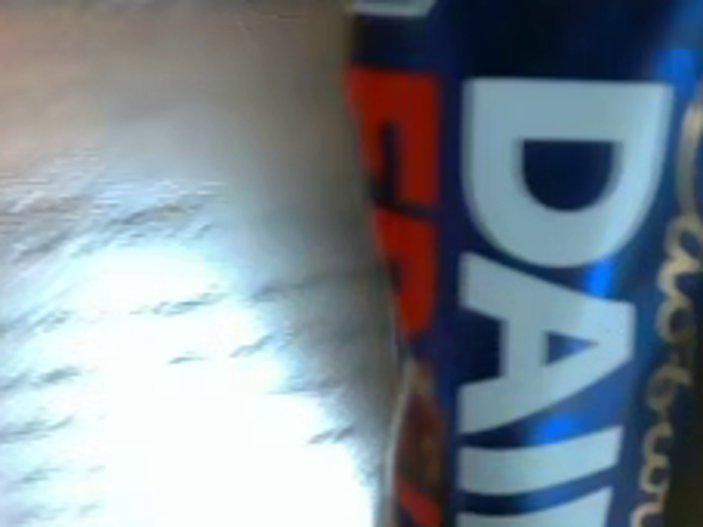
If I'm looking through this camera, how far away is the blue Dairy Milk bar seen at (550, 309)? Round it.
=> Approx. 5 centimeters.
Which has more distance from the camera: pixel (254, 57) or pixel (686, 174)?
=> Pixel (254, 57).
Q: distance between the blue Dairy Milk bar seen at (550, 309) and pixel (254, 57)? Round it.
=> Approx. 4 centimeters.
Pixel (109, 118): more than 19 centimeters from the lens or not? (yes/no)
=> No.
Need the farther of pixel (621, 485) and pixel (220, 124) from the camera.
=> Pixel (220, 124).
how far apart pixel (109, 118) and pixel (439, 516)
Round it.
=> Approx. 4 centimeters.
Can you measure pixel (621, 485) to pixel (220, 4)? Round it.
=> Approx. 5 centimeters.
